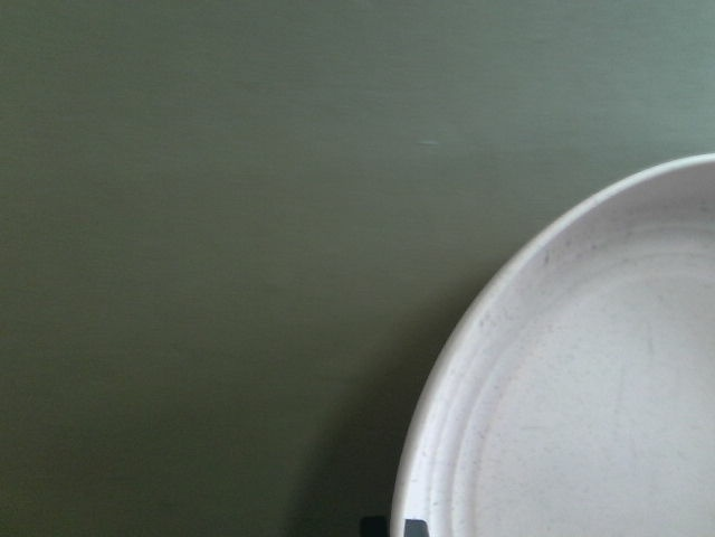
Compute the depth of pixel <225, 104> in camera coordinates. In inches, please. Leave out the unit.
6.2
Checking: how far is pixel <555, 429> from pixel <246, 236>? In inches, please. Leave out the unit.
4.7
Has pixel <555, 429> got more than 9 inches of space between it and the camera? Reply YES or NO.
NO
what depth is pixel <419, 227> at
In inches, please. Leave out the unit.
6.7
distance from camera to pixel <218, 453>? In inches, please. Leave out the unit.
6.5
